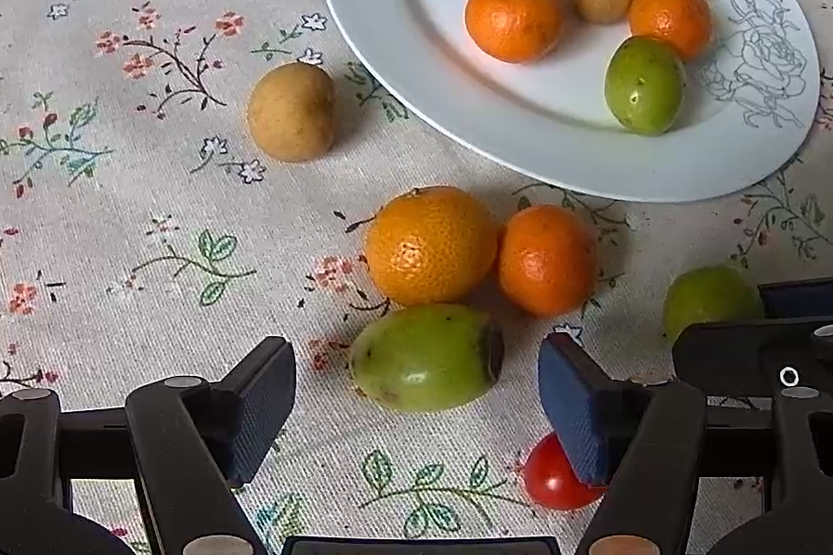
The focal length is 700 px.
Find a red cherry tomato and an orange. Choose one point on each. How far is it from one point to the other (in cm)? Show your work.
Red cherry tomato: at (553, 486), depth ≈ 15.0 cm
Orange: at (434, 244), depth ≈ 17.0 cm
Gap in the image plane ≈ 6.3 cm
Depth gap = 17.0 − 15.0 = 2.0 cm
Total distance = √(gap in the image plane² + depth gap²) = √(6.3² + 2.0²) = 6.6 cm
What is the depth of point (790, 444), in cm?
7.5
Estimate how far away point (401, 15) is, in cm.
23.6
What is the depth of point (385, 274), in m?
0.173
